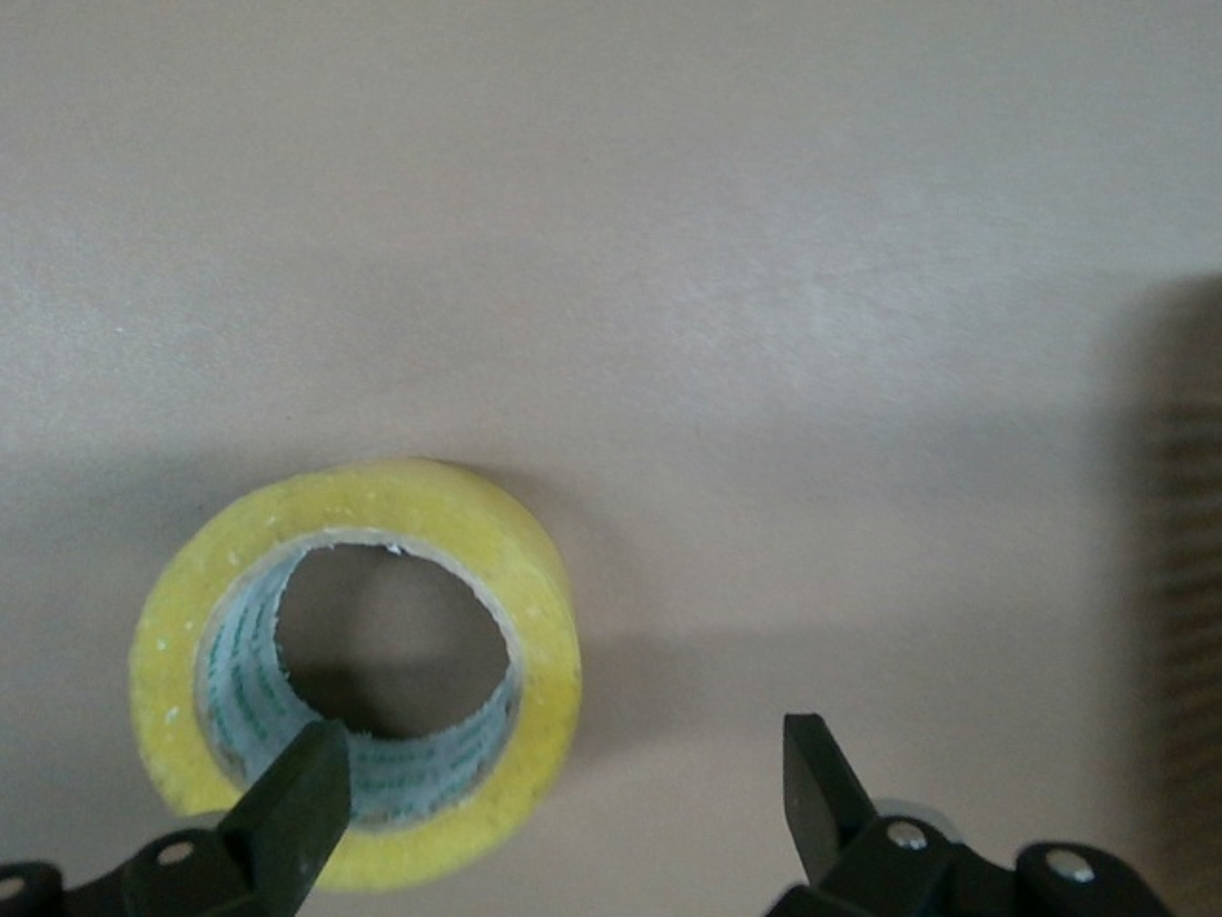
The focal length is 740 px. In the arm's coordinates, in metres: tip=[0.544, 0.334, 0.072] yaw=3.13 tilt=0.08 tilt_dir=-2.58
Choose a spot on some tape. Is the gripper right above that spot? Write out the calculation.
Tape: pixel (356, 671)
Going straight down, the gripper lands at: (566, 688)
Gap right in the image ≈ -0.065 m
Gap up in the image ≈ -0.010 m (measured parallel to the ground, though from here the point appears above the landing spot)
Image right, in the arm's axes = (cos(yaw), sin(yaw)) = (cos(3.13), sin(3.13)) = (-1.000, 0.012)
Image up, in the arm's axes = (-sin(yaw), cos(yaw)) = (-0.012, -1.000)
Move = gap right × image right + gap up × image up = -0.065 × (-1.000, 0.012) + (-0.010) × (-0.012, -1.000) = (0.065, 0.009) m
Goal = tip + move = (0.544, 0.334) + (0.065, 0.009) = (0.609, 0.343) m
Distance to move = √(0.065² + 0.009²) = 0.066 m
Lined up (within 0.02 m)? 0.066 ≥ 0.02, so no
